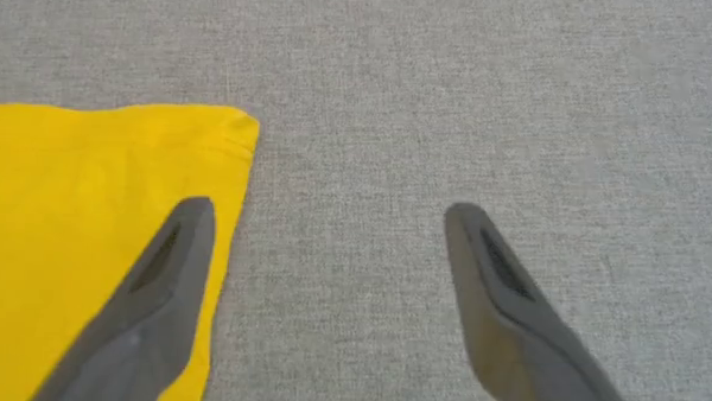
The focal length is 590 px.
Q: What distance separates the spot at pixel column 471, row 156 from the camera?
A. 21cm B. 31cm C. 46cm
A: A.
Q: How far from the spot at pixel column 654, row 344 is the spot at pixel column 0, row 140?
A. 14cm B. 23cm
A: B.
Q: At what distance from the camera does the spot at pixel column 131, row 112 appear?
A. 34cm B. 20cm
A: B.
